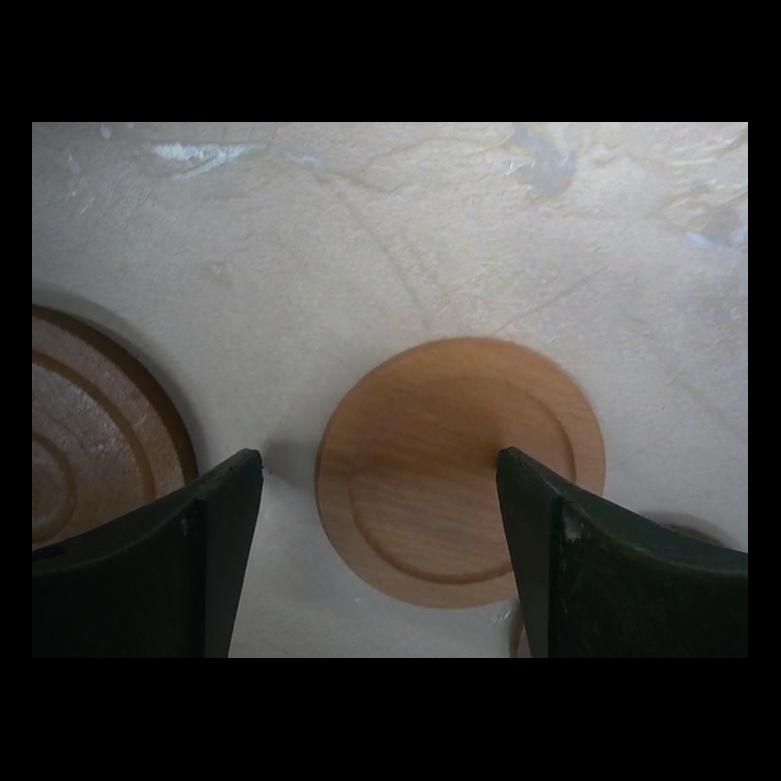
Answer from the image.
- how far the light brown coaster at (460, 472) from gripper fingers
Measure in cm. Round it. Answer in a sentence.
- The gap from the gripper tips to the light brown coaster at (460, 472) is around 3 cm.
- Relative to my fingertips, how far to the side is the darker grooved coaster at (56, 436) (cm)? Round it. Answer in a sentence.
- The arm's lateral step to align the jaws with the darker grooved coaster at (56, 436) is 9 cm left.
